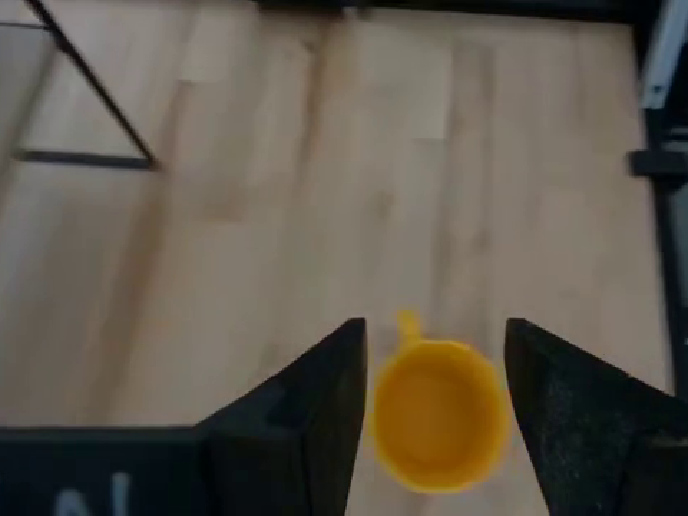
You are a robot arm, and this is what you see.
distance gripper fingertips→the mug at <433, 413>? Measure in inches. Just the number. 9.3
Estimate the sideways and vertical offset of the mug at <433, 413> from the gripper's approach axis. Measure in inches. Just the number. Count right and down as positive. (0.5, 6.2)
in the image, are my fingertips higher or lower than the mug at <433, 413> higher
